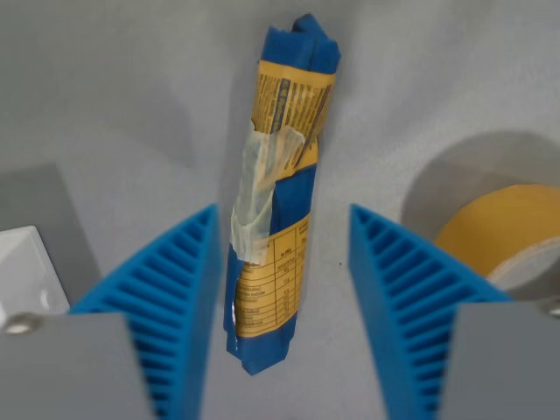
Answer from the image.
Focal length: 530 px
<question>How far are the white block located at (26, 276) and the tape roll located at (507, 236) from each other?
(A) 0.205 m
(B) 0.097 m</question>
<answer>(A) 0.205 m</answer>
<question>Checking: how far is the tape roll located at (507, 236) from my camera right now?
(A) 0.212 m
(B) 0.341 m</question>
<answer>(A) 0.212 m</answer>
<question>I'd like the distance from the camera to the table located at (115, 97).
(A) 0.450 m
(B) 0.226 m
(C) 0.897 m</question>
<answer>(B) 0.226 m</answer>
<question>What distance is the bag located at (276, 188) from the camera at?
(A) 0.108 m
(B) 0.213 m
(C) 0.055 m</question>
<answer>(B) 0.213 m</answer>
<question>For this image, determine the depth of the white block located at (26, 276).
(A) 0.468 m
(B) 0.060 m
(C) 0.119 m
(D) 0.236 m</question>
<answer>(D) 0.236 m</answer>
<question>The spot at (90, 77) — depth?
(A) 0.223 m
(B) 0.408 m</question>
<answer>(A) 0.223 m</answer>
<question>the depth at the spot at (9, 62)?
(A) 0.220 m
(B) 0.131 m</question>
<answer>(A) 0.220 m</answer>
